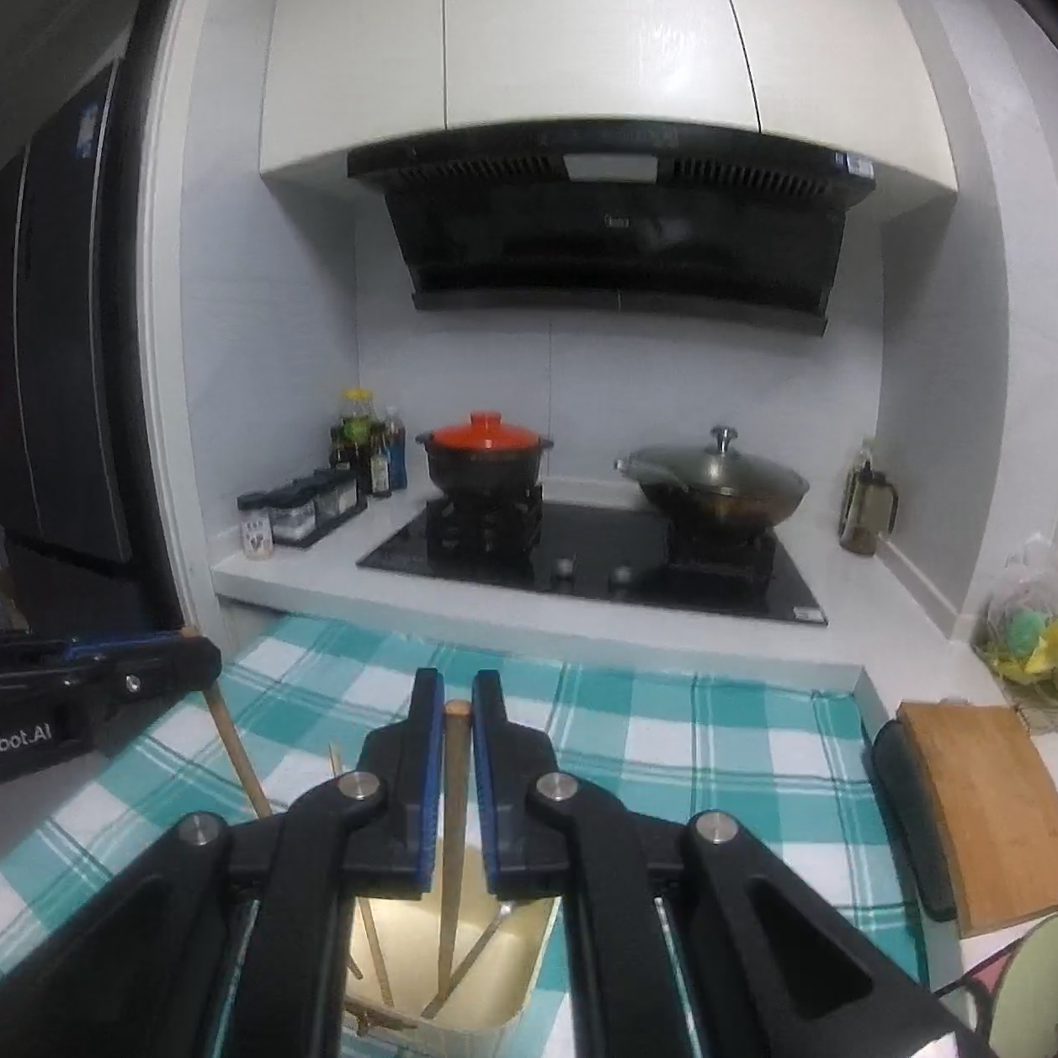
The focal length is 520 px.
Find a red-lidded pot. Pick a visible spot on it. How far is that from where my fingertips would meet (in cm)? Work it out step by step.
Where the fingertips would meet: pixel (457, 688), depth ≈ 12.9 cm
Red-lidded pot: pixel (484, 455), depth ≈ 84.2 cm
Ahead = object depth − fingertip depth = 84.2 − 12.9 = 71.3 cm
Right of the fingertips ≈ 4.9 cm
Down from the fingertips ≈ -18.4 cm
Total distance = √(ahead² + right² + down²) = √(71.3² + 4.9² + (-18.4)²) = 73.8 cm
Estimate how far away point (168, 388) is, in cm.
67.8
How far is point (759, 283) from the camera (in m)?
0.753
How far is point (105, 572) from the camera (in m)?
0.879
